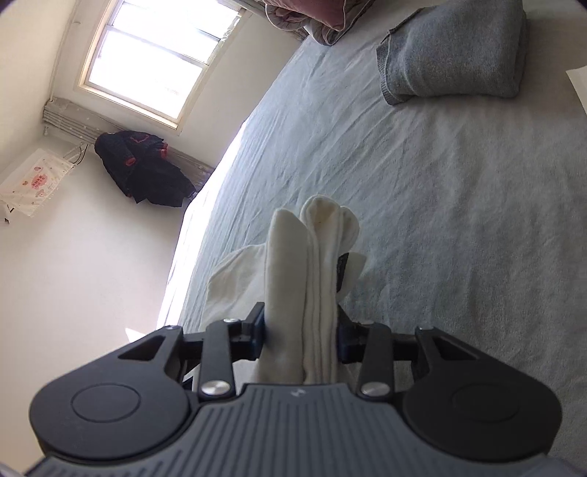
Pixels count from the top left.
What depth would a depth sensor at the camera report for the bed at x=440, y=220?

19.5 centimeters

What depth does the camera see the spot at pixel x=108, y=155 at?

215.2 centimeters

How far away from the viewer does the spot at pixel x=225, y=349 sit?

7.7 centimeters

